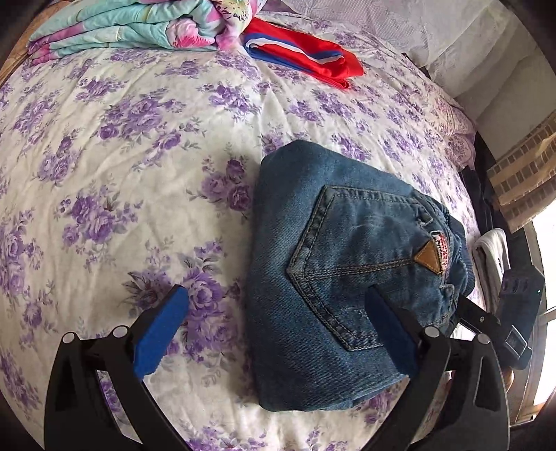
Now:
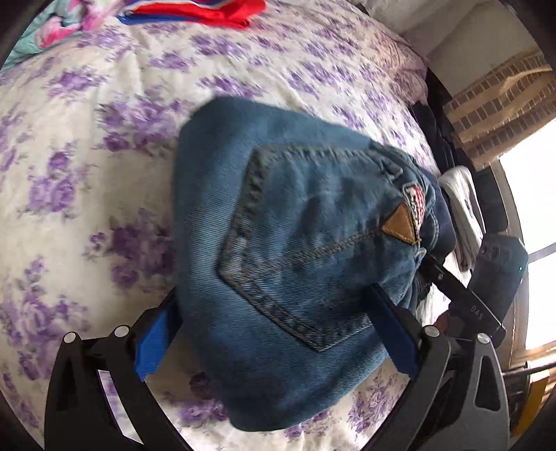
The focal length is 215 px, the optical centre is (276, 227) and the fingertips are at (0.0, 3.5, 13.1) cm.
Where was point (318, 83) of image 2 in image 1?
[401, 151]
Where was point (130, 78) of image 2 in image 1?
[278, 117]
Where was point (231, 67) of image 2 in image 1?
[346, 128]
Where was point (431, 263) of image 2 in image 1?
[462, 304]
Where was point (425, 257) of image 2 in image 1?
[458, 300]
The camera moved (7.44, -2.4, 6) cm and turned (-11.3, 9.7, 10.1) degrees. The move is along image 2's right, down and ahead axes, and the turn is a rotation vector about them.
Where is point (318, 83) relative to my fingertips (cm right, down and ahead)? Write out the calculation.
In image 1: (401, 151)
Lens distortion: too large to triangulate
Estimated depth ~ 24.5 cm
Right of the camera ~ 5.9 cm
Down from the camera ~ -20.2 cm
From the fingertips = (right, down, depth) - fingertips = (5.9, -20.2, 24.5) - (0.0, 3.5, 13.1) = (5.9, -23.7, 11.4) cm
Would the fingertips close on that exact spot? no
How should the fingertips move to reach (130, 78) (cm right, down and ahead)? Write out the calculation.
In image 1: (278, 117)
Lens distortion: too large to triangulate
Estimated depth ~ 11.9 cm
Right of the camera ~ -12.8 cm
Down from the camera ~ -13.1 cm
From the fingertips = (right, down, depth) - fingertips = (-12.8, -13.1, 11.9) - (0.0, 3.5, 13.1) = (-12.8, -16.6, -1.2) cm
Would the fingertips close on that exact spot? no
